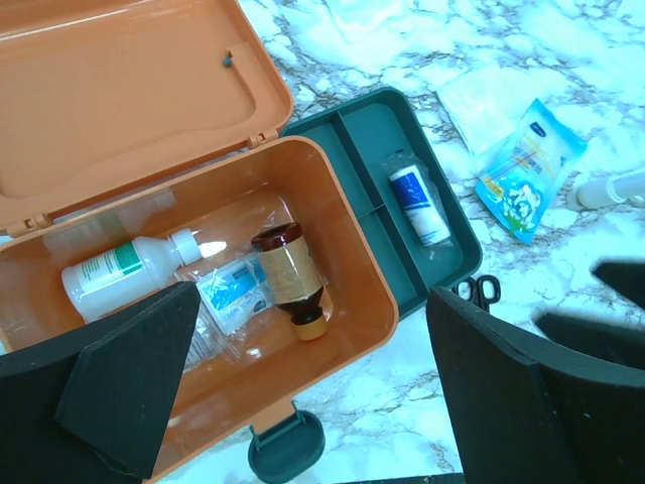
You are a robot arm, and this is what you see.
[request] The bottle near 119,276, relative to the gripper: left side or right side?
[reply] left
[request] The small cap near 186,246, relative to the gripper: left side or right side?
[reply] left
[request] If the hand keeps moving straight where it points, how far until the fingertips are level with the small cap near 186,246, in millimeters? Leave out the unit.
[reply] 125
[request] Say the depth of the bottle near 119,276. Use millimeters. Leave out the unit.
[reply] 300
